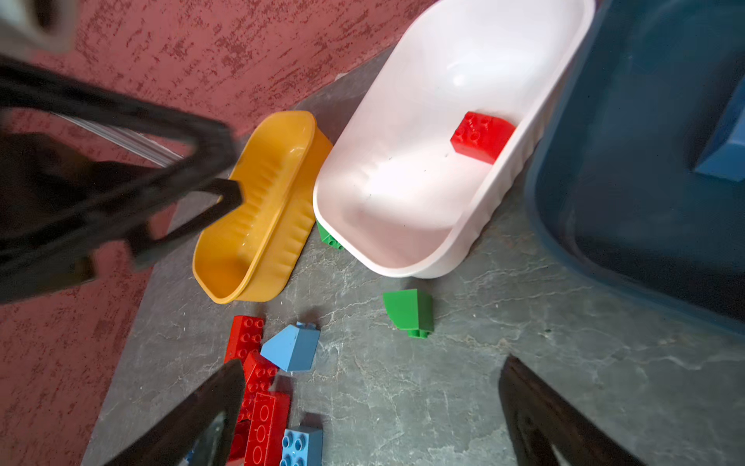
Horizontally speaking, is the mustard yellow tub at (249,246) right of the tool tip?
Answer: No.
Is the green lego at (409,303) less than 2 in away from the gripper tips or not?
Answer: No.
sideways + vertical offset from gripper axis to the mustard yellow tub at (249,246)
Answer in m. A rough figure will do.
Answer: 0.18 m to the left, then 0.13 m down.
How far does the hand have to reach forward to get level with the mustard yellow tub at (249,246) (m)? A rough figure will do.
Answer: 0.30 m.
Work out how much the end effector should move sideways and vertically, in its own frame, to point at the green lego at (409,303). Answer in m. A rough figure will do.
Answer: 0.04 m to the right, then 0.06 m down.
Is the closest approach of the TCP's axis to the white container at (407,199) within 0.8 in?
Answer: No.
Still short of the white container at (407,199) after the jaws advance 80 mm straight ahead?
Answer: Yes.
